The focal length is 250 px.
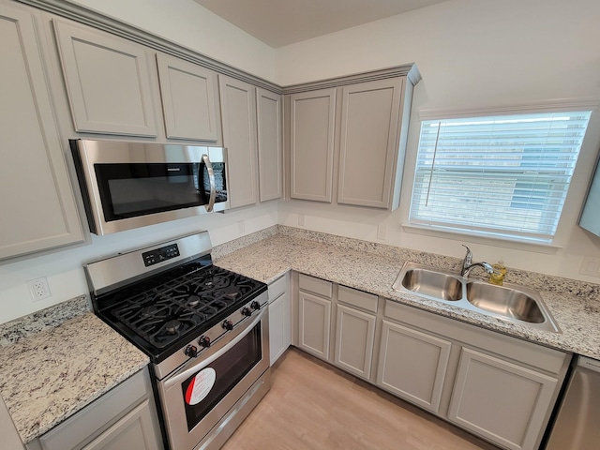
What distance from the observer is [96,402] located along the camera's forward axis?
0.94 m

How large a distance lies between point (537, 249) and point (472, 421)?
118cm

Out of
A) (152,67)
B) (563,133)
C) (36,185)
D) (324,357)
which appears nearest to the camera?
(36,185)

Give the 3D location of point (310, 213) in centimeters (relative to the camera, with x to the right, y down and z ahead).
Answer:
(11, -12, 253)

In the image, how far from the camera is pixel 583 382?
1.19 m

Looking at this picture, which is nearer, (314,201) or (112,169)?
(112,169)

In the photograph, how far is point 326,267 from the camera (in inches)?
77.9

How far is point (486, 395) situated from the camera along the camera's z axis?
1456 millimetres

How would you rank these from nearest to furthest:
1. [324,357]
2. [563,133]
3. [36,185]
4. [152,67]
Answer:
1. [36,185]
2. [152,67]
3. [563,133]
4. [324,357]

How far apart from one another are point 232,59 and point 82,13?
3.83ft

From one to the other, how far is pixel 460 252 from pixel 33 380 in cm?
247

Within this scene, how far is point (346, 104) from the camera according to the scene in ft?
6.01

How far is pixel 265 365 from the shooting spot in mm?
1826

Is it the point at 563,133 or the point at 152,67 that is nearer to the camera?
the point at 152,67

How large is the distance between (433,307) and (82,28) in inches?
86.7

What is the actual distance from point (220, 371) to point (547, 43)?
2.70 meters

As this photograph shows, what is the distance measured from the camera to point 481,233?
178 centimetres

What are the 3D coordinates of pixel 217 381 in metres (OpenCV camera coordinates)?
(-0.48, 0.91, 1.44)

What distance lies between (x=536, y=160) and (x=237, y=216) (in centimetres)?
223

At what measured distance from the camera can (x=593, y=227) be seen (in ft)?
4.49

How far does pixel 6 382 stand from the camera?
37.7 inches

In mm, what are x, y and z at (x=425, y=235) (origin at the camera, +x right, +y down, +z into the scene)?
(1007, 87, 1987)

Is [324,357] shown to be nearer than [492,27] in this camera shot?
No
